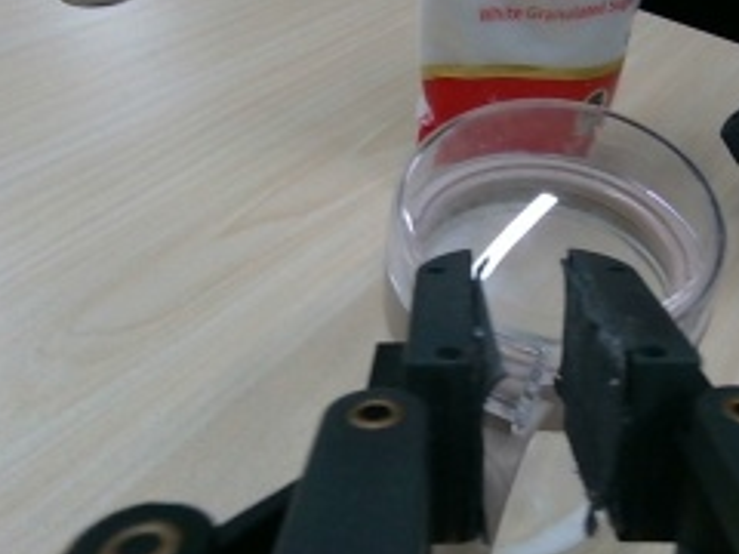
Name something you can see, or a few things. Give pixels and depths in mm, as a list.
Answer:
- cup (555, 198): 177 mm

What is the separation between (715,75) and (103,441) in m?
0.402

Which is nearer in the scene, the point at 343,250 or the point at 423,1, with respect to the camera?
the point at 423,1

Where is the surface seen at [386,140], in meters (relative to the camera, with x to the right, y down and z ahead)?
(0.010, -0.073, 0.356)

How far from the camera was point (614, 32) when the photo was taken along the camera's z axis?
273 mm

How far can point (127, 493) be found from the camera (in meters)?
0.223

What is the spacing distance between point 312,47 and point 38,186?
0.184 meters

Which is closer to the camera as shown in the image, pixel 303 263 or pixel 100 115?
pixel 303 263

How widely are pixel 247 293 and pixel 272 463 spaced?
0.078 m

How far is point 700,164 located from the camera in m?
0.337

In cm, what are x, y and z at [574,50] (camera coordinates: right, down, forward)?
(8.6, -9.6, 27.1)

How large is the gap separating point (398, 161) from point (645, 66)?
0.196 m

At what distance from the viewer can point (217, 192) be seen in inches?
12.88

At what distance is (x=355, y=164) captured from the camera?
0.342m

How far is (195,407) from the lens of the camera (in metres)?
0.244

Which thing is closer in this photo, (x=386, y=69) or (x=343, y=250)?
(x=343, y=250)

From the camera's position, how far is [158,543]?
2.41 inches

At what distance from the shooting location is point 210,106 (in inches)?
14.99
